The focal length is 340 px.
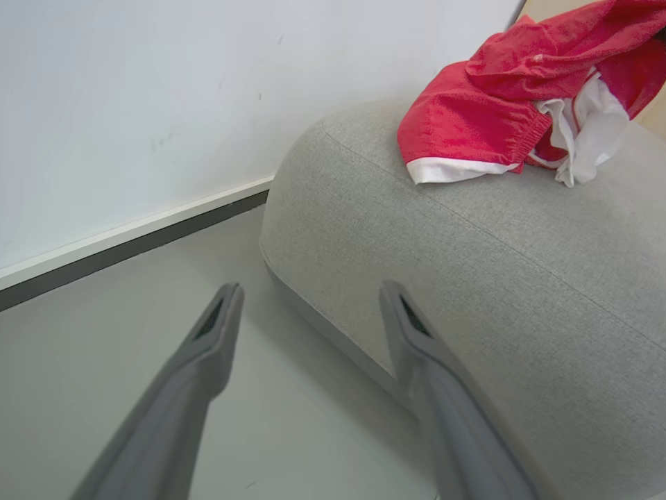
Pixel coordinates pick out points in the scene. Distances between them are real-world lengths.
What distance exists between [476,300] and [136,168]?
508mm

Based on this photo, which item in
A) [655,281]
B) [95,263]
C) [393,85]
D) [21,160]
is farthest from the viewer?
[393,85]

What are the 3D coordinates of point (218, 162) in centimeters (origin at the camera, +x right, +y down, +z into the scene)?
(-21.8, -16.6, 63.3)

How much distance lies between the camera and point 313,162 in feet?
1.38

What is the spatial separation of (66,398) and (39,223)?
0.793 ft

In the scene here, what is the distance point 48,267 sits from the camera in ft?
1.51

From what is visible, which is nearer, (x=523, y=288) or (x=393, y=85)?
(x=523, y=288)

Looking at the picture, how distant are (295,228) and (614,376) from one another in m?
0.36

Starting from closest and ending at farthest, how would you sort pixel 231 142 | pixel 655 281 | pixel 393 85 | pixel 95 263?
pixel 655 281 < pixel 95 263 < pixel 231 142 < pixel 393 85

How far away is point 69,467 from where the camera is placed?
34.0cm

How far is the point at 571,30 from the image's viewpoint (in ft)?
1.03

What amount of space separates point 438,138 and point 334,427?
0.40 meters

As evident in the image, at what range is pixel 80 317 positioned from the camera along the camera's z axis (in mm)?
474

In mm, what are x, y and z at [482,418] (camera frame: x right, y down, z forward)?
(28, 31, 62)

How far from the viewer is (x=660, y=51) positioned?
0.30 metres

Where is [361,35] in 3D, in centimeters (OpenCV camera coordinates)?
(6.0, -46.1, 74.3)

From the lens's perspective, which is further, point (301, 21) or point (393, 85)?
point (393, 85)

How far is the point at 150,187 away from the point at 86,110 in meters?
0.16

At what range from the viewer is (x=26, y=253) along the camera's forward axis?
434 mm

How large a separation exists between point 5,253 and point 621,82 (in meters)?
0.73

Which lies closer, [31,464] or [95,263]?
[31,464]

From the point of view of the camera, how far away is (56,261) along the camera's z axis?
46.6cm

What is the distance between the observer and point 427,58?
3.404ft
